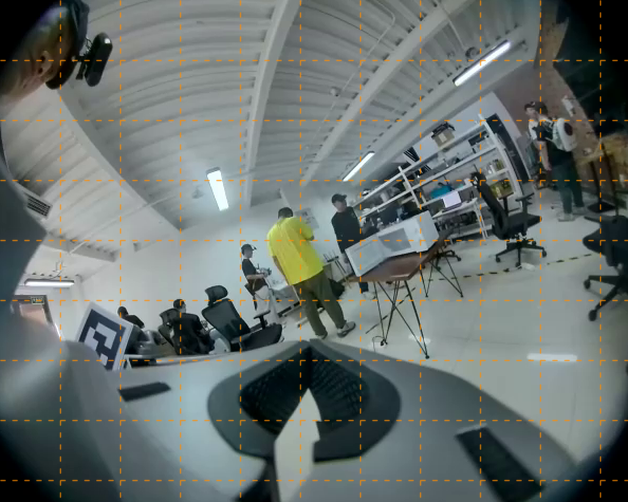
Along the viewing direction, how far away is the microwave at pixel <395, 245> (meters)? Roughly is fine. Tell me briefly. From the viewpoint of this photo, the microwave at pixel <395, 245> is 1.3 meters away.
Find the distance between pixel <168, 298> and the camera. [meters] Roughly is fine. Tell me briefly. Pixel <168, 298> lies at roughly 2.6 meters from the camera.
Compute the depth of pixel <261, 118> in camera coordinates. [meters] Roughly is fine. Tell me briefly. Pixel <261, 118> is at a depth of 1.5 meters.
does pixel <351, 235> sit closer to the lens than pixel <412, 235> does No.
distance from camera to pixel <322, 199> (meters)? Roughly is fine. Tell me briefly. In camera coordinates, pixel <322, 199> has a depth of 4.4 meters.
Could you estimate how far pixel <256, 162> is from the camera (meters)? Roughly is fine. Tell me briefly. Pixel <256, 162> lies at roughly 2.5 meters from the camera.
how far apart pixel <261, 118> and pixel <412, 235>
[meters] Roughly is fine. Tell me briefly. Taking depth into account, pixel <261, 118> and pixel <412, 235> are 2.0 meters apart.
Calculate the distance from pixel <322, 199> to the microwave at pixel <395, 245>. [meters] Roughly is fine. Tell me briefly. The real-world distance between pixel <322, 199> and the microwave at pixel <395, 245> is approximately 3.4 meters.
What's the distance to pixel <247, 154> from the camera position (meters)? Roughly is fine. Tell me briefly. The distance from the camera to pixel <247, 154> is 2.1 meters.
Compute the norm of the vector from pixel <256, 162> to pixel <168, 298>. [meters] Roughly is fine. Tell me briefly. The distance separating pixel <256, 162> and pixel <168, 298> is roughly 3.3 meters.
